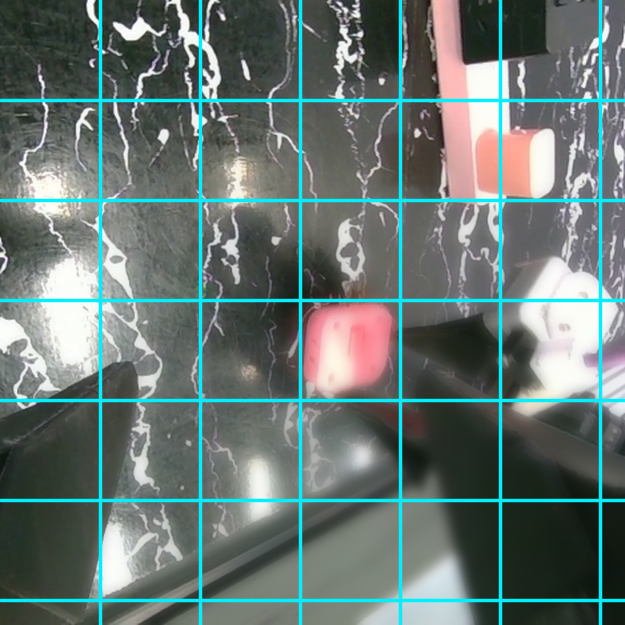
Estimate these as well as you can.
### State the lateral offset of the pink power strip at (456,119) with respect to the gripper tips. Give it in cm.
right by 12.0 cm

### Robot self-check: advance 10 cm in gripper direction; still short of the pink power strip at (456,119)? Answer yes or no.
yes

